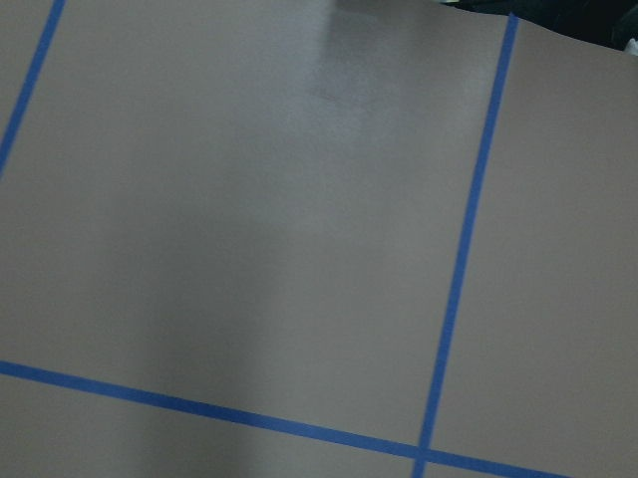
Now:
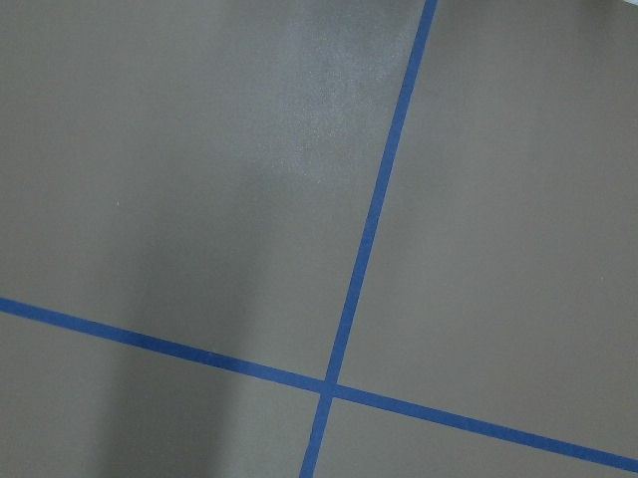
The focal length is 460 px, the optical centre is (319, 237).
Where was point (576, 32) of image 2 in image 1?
[615, 85]
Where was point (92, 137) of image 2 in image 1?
[159, 208]
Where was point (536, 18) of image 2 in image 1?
[576, 73]
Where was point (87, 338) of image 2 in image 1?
[163, 404]
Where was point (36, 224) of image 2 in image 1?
[109, 294]
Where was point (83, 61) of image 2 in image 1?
[147, 133]
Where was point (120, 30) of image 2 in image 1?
[181, 102]
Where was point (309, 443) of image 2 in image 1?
out of view
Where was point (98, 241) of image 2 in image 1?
[169, 309]
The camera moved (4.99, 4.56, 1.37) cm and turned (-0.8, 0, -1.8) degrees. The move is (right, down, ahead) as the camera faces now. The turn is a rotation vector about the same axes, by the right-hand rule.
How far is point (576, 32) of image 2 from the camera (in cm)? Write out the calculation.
Same point in image 1: (615, 85)
Lens distortion: small
Corrected for the turn = (615, 85) rotated by (0.8, 0, 1.8) degrees = (621, 87)
Disparity in y = 87 - 32 = 55 px
Pixels from centre = 87 - 237 = -150 px
Depth = (focal length × move down - pixels from centre × move ahead) / disparity = (460 × 4.56 - (-150) × 1.37) / 55 = (2097.6 - (-205.5)) / 55 = 2303.1 / 55 = 41.9 cm
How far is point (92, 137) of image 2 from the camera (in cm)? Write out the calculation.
Same point in image 1: (159, 208)
Lens distortion: small
Corrected for the turn = (159, 208) rotated by (0.8, 0, 1.8) degrees = (160, 197)
Disparity in x = 160 - 92 = 68 px
Pixels from centre = 160 - 319 = -159 px
Depth = (focal length × move right - pixels from centre × move ahead) / disparity = (460 × 4.99 - (-159) × 1.37) / 68 = (2295.4 - (-217.83)) / 68 = 2513.23 / 68 = 37.0 cm
